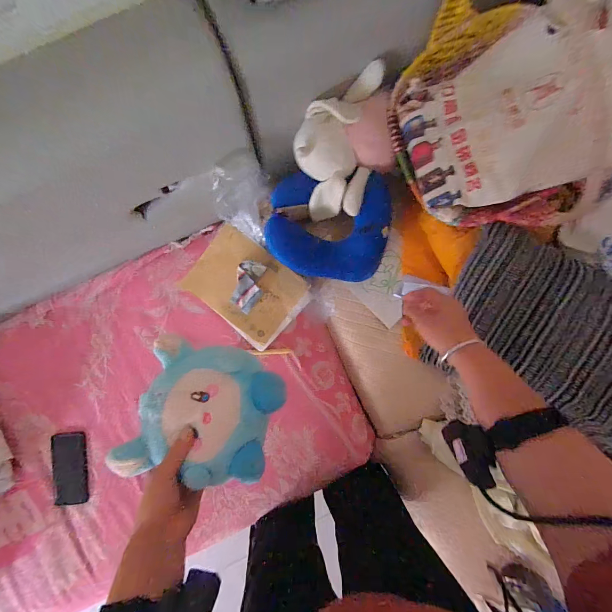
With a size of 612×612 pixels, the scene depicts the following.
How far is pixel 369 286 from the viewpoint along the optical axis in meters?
0.734

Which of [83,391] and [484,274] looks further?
[83,391]

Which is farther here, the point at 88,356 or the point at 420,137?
the point at 88,356

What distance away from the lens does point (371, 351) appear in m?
0.755

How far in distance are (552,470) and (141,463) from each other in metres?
0.447

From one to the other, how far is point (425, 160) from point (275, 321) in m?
0.450

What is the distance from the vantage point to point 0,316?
726mm

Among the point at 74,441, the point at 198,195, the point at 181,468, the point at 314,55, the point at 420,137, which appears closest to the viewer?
the point at 181,468

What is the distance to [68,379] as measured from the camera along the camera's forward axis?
0.713 metres

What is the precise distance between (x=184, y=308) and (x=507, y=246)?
69.4cm

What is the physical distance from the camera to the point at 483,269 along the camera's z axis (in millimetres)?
592

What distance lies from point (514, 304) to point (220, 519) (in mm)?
775

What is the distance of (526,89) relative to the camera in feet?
1.634

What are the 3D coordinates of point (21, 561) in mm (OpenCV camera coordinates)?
(-630, 564, 680)

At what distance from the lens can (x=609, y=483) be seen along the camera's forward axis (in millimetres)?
248

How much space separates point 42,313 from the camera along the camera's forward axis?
0.727 meters

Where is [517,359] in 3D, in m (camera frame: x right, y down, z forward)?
(0.395, 0.099, 0.575)

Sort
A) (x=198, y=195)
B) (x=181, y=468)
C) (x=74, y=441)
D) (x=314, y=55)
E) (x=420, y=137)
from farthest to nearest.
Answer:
(x=198, y=195), (x=74, y=441), (x=314, y=55), (x=420, y=137), (x=181, y=468)

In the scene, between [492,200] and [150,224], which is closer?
[492,200]

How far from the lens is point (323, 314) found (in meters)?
0.758

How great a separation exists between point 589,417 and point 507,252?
33.4 cm

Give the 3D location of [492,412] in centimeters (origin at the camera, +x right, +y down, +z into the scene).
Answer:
(20.4, 11.7, 33.6)

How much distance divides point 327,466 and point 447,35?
885mm
